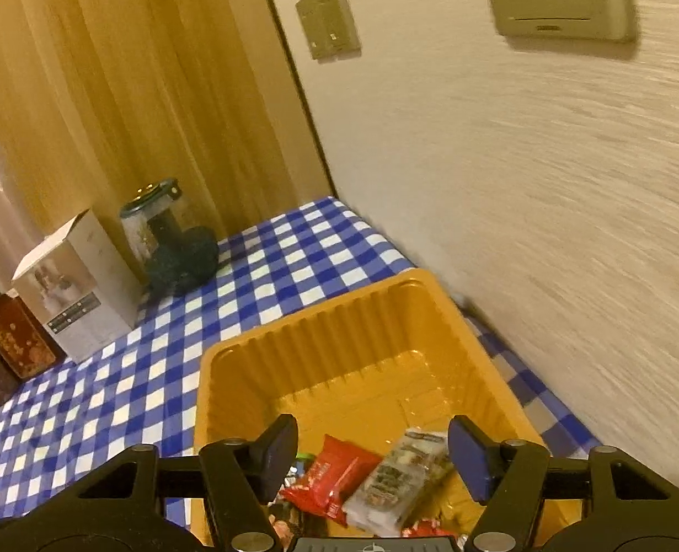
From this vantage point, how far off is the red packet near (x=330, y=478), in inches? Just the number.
9.8

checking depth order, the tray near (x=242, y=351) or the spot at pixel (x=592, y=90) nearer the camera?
spot at pixel (x=592, y=90)

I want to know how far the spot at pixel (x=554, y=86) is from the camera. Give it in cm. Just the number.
16.5

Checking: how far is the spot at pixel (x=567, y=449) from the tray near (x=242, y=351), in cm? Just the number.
27.5

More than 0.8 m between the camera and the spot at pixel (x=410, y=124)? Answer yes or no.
no

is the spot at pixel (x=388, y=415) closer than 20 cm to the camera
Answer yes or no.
no

